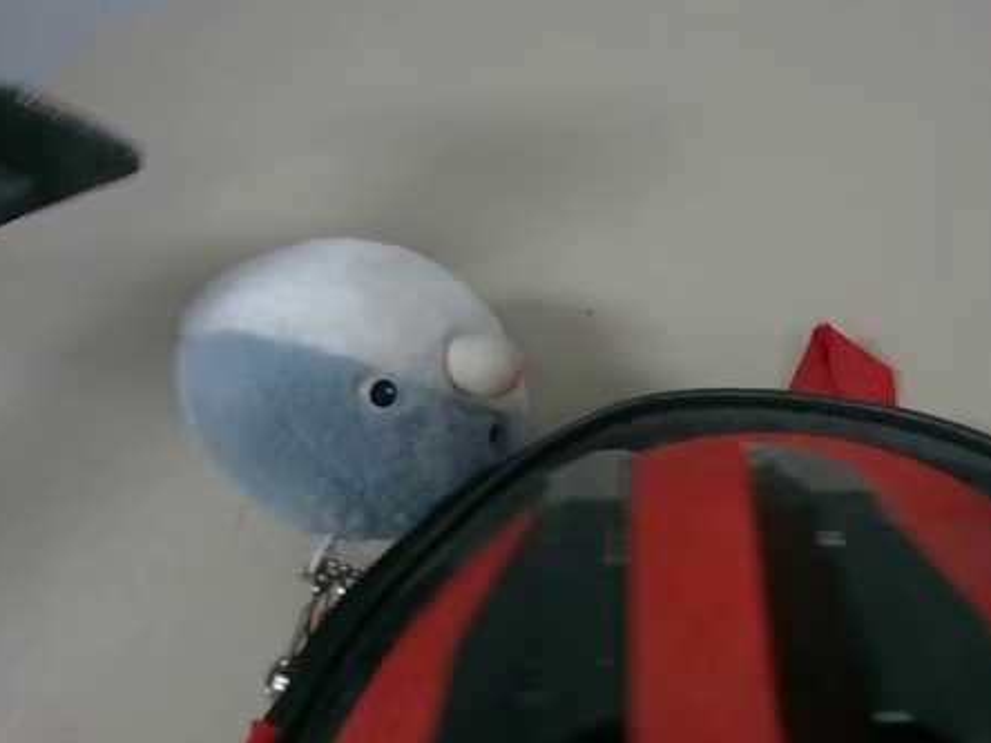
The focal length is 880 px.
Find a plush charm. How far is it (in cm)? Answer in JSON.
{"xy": [340, 389], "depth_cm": 17.5}
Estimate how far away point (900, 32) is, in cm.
27.9
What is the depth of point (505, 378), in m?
0.185
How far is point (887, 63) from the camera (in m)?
0.270
